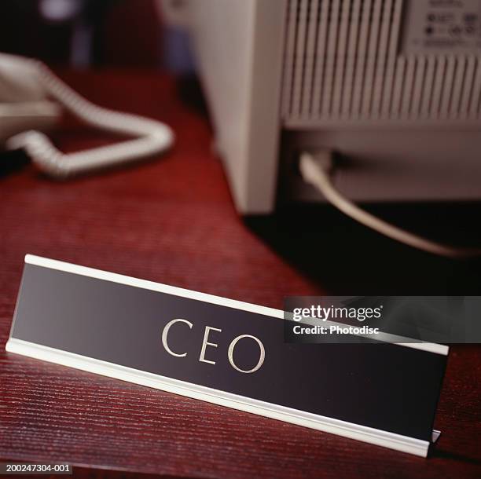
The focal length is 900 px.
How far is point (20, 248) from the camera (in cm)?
55.5
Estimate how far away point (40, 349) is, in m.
0.445
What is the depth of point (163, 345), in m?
0.418
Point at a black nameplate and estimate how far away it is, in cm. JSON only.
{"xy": [226, 356], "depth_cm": 41.1}
